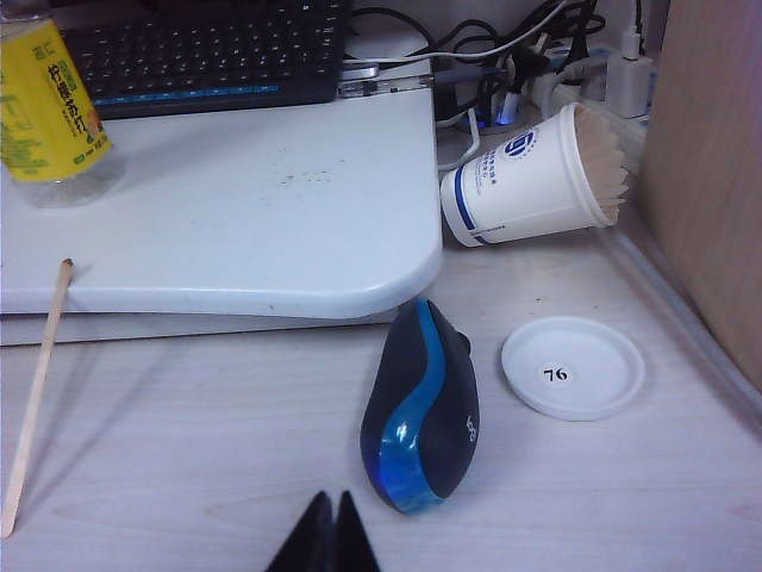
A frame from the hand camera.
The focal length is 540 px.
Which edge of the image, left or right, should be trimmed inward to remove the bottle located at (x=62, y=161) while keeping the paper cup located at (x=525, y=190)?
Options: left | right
left
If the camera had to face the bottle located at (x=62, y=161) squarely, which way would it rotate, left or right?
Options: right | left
left
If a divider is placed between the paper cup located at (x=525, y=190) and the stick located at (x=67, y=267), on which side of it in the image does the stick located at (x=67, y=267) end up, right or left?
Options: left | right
left
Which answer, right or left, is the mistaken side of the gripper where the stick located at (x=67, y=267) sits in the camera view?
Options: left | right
right
